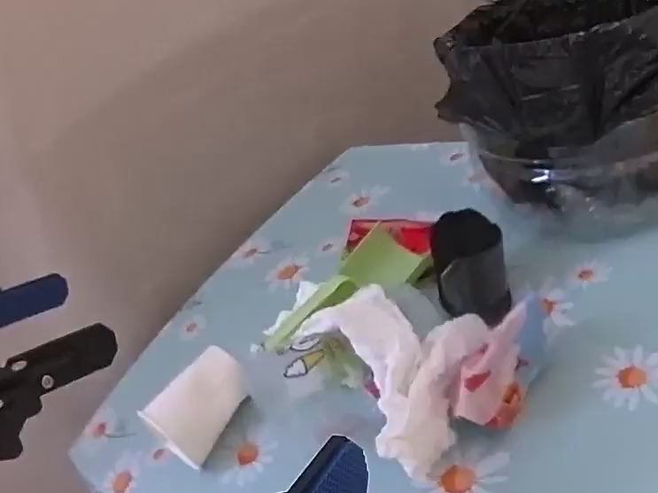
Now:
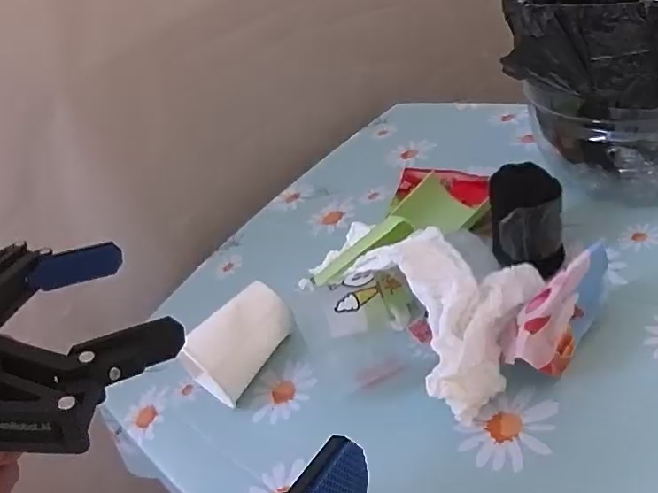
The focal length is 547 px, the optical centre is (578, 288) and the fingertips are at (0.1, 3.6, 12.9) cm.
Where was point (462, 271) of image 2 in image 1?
[404, 328]
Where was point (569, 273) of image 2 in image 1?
[506, 326]
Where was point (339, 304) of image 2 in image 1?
[288, 369]
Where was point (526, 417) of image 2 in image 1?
[479, 469]
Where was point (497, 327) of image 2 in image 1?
[442, 382]
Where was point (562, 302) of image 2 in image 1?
[503, 355]
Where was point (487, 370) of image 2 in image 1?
[435, 426]
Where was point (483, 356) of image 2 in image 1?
[430, 412]
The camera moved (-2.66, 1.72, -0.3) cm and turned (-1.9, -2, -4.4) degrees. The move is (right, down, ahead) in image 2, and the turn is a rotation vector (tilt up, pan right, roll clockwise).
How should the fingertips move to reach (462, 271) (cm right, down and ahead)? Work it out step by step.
Match in image 1: (404, 328)
Lens distortion: too large to triangulate
Depth by eye ≈ 34.7 cm
Right of the camera = (x - centre x) × depth / focal length = (462 - 578) × 34.7 / 547 = -7.4 cm
Down from the camera = (y - centre y) × depth / focal length = (271 - 288) × 34.7 / 547 = -1.1 cm
From the fingertips = (right, down, depth) - fingertips = (-7.4, -1.1, 34.7) - (0.1, 3.6, 12.9) = (-7.5, -4.7, 21.8) cm
Would the fingertips close on that exact spot? no
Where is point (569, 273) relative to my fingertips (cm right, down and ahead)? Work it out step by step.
Match in image 1: (506, 326)
Lens distortion: small
Without the rotation = (506, 326) rotated by (1.9, 2, 4.4) degrees = (523, 303)
Disparity in x = 523 - 569 = -46 px
Pixels from centre = 523 - 578 = -55 px
Depth = (focal length × move right - pixels from centre × move ahead) / disparity = (547 × (-2.66) - (-55) × (-0.3)) / (-46) = (-1455.02 - 16.5) / (-46) = -1471.52 / (-46) = 32.0 cm
Right of the camera = (x - centre x) × depth / focal length = (569 - 578) × 32.0 / 547 = -0.5 cm
Down from the camera = (y - centre y) × depth / focal length = (273 - 288) × 32.0 / 547 = -0.9 cm
From the fingertips = (right, down, depth) - fingertips = (-0.5, -0.9, 32.0) - (0.1, 3.6, 12.9) = (-0.6, -4.5, 19.1) cm
Would the fingertips close on that exact spot? no
